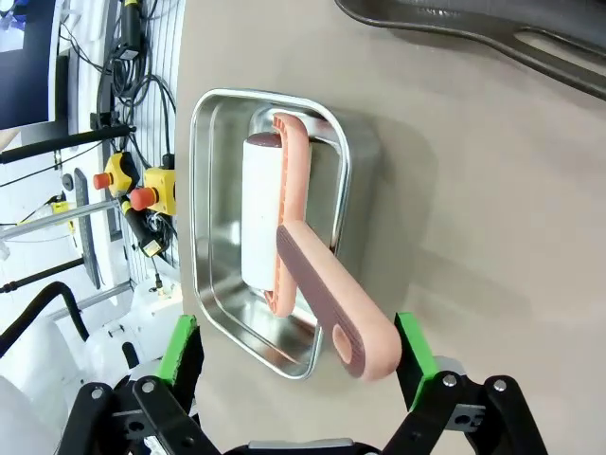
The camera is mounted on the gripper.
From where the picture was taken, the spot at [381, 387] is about 25.0cm away.
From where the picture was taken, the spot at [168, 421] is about 7.6cm away.
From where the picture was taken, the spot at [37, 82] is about 61.3cm away.
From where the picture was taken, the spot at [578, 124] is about 12.6cm away.
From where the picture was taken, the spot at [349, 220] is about 17.8cm away.
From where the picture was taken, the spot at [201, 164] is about 23.6cm away.
